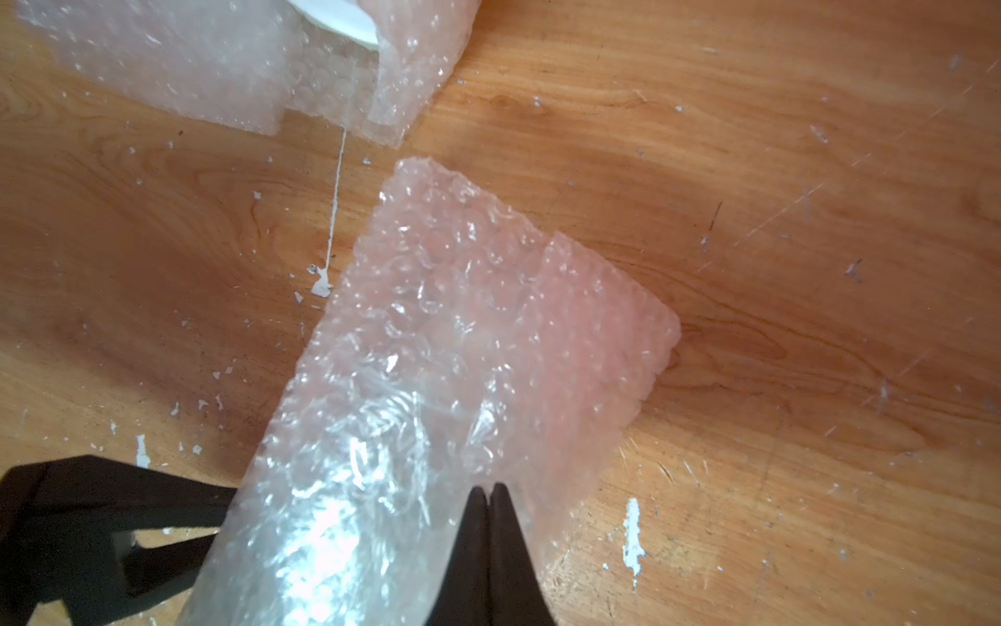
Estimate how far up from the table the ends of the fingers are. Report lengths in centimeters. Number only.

5.8

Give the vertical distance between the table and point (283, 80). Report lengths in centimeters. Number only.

1.9

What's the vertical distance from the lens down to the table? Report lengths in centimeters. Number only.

15.3

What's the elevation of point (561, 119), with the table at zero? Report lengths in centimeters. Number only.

0.0

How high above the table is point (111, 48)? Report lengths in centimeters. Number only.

5.3

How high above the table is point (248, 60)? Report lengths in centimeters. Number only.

3.2

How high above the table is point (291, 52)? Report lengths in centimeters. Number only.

1.8

